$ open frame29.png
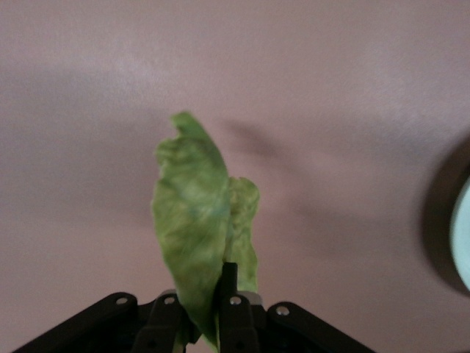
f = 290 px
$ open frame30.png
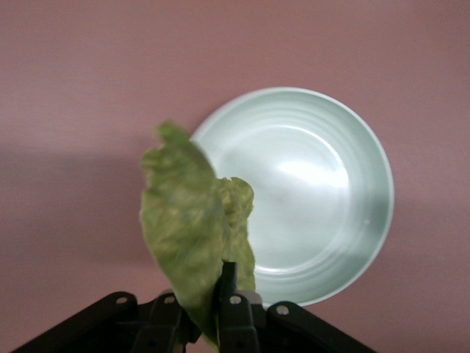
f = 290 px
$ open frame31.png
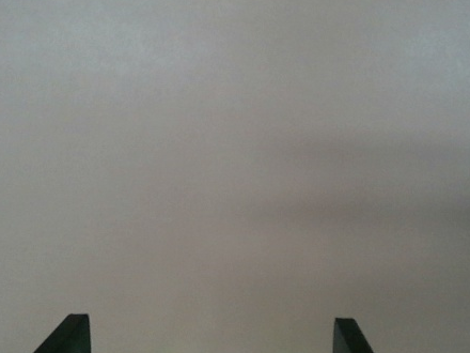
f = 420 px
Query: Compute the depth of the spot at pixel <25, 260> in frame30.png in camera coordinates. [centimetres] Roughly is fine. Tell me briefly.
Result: 25 cm, roughly.
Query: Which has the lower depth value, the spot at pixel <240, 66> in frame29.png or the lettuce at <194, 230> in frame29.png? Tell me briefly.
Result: the lettuce at <194, 230> in frame29.png
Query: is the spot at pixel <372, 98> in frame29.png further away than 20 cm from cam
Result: yes
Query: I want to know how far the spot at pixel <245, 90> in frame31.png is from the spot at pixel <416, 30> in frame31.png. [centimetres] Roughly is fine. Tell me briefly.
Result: 27 cm or so.
